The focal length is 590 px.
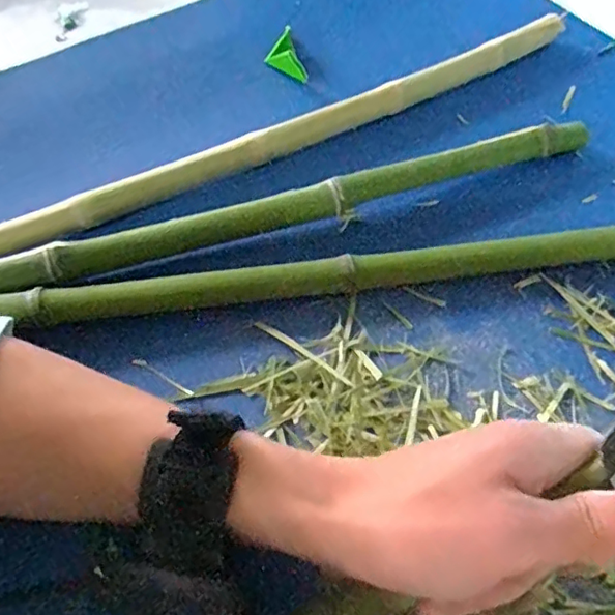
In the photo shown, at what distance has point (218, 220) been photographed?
36.7 centimetres

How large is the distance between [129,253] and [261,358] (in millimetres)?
103

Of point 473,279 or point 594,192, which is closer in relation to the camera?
point 473,279

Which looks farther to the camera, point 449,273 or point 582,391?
point 449,273

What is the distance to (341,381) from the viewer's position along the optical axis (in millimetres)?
326

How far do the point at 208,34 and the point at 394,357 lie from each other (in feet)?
1.008

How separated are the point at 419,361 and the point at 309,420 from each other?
0.241ft

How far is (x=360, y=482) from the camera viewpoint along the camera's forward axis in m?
0.235

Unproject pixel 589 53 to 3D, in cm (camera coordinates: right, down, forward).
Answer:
(22.9, -20.7, 47.9)

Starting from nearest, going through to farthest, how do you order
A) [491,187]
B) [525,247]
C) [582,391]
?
[582,391] → [525,247] → [491,187]

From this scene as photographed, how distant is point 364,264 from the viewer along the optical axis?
35.5 cm

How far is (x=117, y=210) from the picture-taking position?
1.245ft

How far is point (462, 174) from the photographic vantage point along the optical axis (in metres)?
0.399

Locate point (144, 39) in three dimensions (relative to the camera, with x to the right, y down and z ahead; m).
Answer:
(-0.126, -0.207, 0.456)

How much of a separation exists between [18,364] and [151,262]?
12.3 cm

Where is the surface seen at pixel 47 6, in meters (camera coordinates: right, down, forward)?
(-0.943, -1.089, 2.133)

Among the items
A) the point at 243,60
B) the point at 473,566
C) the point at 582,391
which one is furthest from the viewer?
the point at 243,60

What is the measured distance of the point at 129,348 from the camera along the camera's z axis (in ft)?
1.093

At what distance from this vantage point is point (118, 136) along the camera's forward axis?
46.0 cm

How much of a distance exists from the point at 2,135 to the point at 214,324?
0.742 ft

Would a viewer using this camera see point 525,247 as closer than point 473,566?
No

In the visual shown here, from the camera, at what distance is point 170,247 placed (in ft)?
1.192

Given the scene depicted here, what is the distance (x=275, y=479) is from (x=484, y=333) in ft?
0.569
